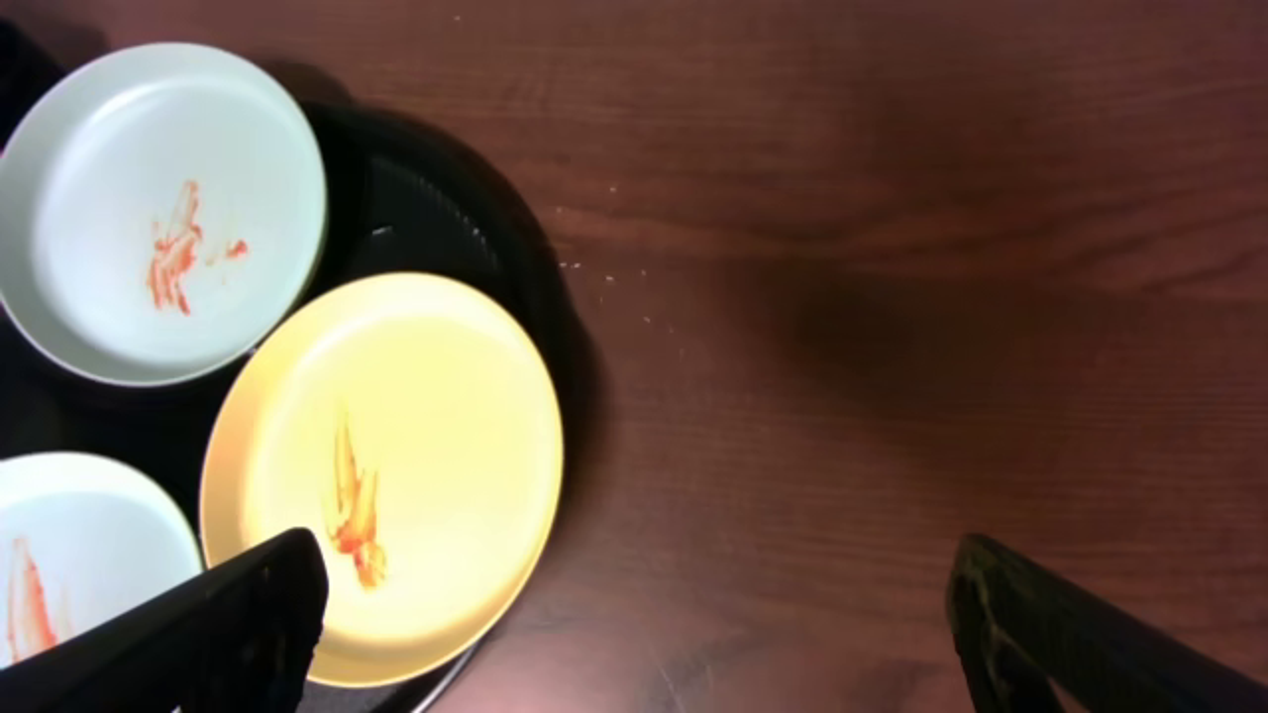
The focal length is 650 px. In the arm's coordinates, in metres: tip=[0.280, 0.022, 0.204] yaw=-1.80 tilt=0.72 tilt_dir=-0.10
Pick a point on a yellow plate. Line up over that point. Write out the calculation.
Yellow plate: at (387, 466)
Spot straight below the gripper: (679, 555)
Offset right in the image ~ -0.139 m
Offset up in the image ~ 0.040 m
Image right, in the arm's axes = (cos(yaw), sin(yaw)) = (cos(-1.80), sin(-1.80)) = (-0.227, -0.974)
Image up, in the arm's axes = (-sin(yaw), cos(yaw)) = (0.974, -0.227)
Move = offset right * image right + offset up * image up = -0.139 * (-0.227, -0.974) + 0.040 * (0.974, -0.227) = (0.071, 0.126) m
Goal = tip + move = (0.280, 0.022) + (0.071, 0.126) = (0.351, 0.148) m
Distance to move = sqrt(0.071**2 + 0.126**2) = 0.145 m
Lined up before the move (within 0.02 m)? 0.145 >= 0.02, so no
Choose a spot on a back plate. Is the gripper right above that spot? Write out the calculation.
Back plate: at (159, 208)
Spot straight below the gripper: (679, 555)
Offset right in the image ~ -0.281 m
Offset up in the image ~ 0.178 m
Image right, in the arm's axes = (cos(yaw), sin(yaw)) = (cos(-1.80), sin(-1.80)) = (-0.227, -0.974)
Image up, in the arm's axes = (-sin(yaw), cos(yaw)) = (0.974, -0.227)
Move = offset right * image right + offset up * image up = -0.281 * (-0.227, -0.974) + 0.178 * (0.974, -0.227) = (0.237, 0.233) m
Goal = tip + move = (0.280, 0.022) + (0.237, 0.233) = (0.517, 0.255) m
Distance to move = sqrt(0.237**2 + 0.233**2) = 0.332 m
Lined up (within 0.02 m)? 0.332 >= 0.02, so no
